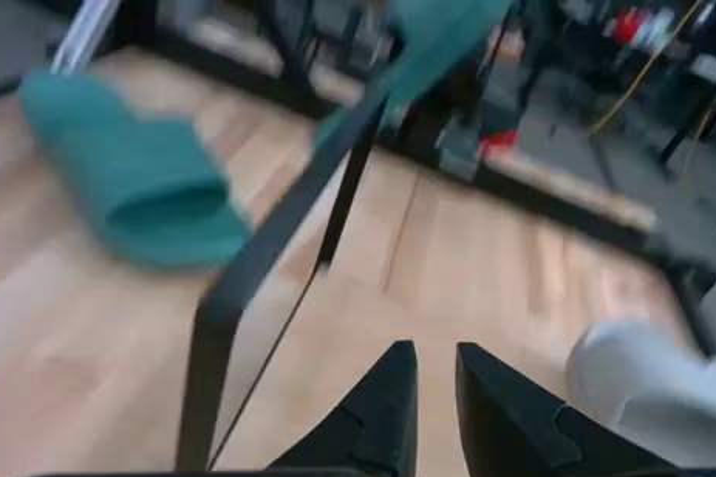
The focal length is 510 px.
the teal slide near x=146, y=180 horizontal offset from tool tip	left: 19 centimeters
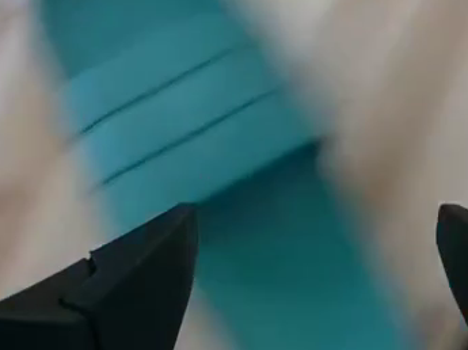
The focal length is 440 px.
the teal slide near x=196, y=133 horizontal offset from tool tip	left: 4 centimeters
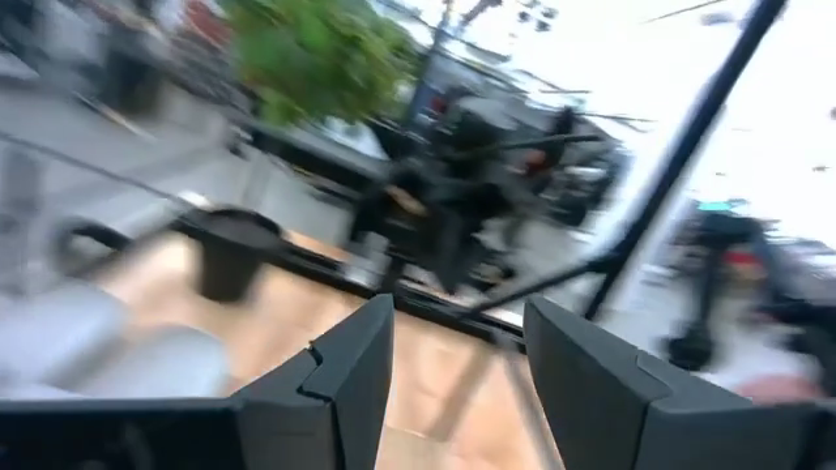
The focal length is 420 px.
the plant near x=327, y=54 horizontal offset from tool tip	left: 11 centimeters
